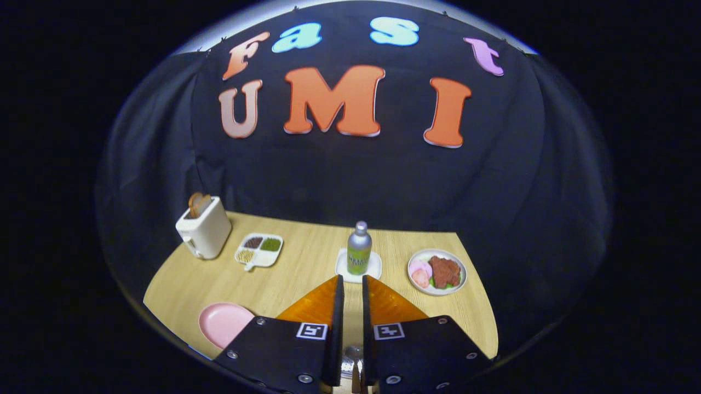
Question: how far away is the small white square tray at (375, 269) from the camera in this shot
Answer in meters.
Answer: 0.496 meters

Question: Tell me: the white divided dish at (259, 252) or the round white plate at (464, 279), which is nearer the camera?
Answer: the round white plate

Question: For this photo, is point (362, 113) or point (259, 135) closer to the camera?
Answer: point (362, 113)

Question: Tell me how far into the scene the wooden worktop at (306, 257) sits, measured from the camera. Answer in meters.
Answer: 0.539 meters

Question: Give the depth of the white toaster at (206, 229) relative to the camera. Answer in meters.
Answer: 0.422 meters

